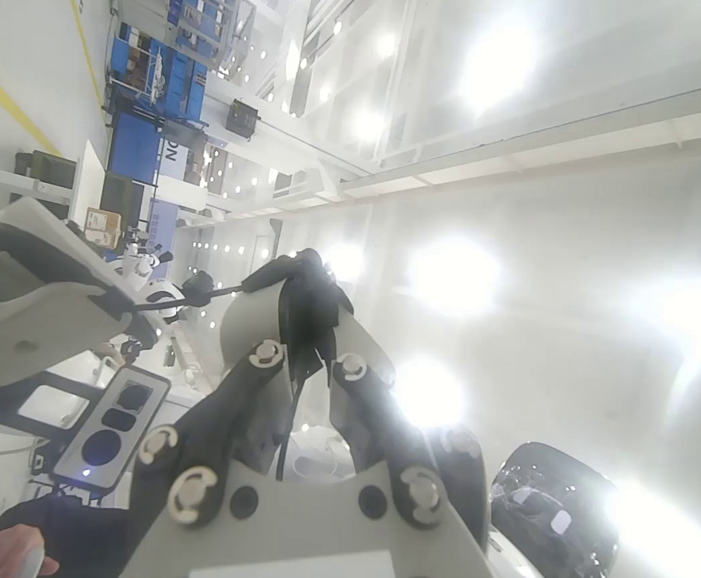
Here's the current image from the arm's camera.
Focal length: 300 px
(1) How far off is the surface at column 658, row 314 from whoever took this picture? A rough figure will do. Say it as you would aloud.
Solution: Nine feet
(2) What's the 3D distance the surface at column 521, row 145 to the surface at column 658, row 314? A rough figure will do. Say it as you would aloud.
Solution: Six feet
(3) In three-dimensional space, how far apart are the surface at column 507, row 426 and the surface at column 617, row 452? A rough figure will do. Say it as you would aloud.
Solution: Three feet
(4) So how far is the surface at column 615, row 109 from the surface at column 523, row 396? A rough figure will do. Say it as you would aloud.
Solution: Nine feet
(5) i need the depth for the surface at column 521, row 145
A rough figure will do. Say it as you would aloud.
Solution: Eleven feet
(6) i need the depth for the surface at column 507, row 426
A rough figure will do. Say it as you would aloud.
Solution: Eleven feet
